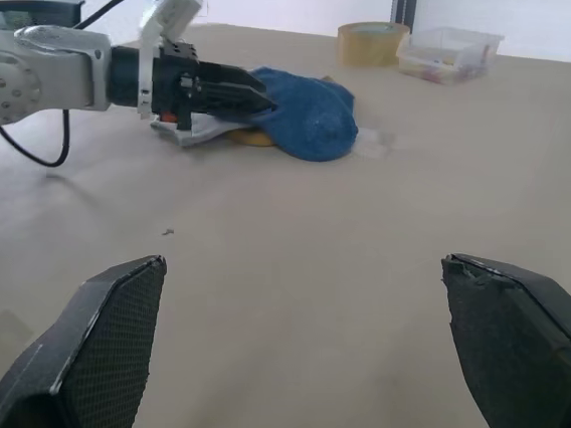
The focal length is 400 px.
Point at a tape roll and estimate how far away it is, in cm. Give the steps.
Location: (368, 44)
Edges: (338, 44), (399, 44)
Size in pixels = 399 - 338 = 61 px
Physical size: about 9.6 cm
Distance = focal length * physical size / size in pixels = 400 * 9.6 / 61 = 63.0 cm
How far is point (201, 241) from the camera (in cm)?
27.4
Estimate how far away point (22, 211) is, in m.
0.324
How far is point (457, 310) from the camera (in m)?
0.091
